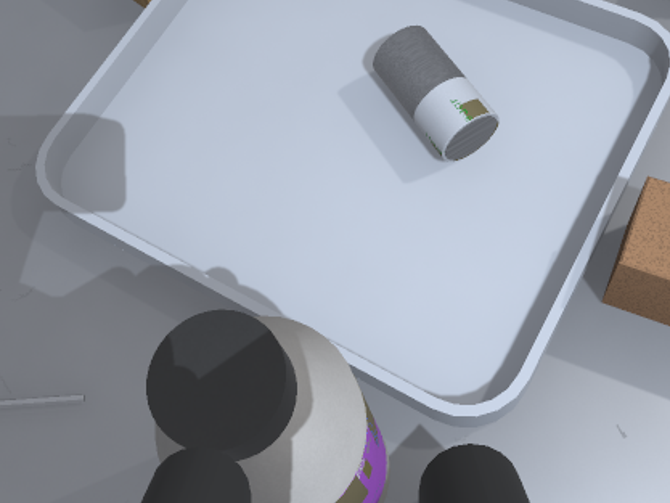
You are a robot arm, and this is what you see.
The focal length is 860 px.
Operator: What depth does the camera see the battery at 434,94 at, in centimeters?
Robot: 31.6 centimeters.
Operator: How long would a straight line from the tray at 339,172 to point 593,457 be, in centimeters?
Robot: 13.9 centimeters.
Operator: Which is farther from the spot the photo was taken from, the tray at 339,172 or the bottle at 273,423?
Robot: The tray.
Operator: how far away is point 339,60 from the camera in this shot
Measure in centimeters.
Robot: 35.8 centimeters.
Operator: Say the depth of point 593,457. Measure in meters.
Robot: 0.288 meters.
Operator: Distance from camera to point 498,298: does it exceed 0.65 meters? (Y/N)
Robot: N.
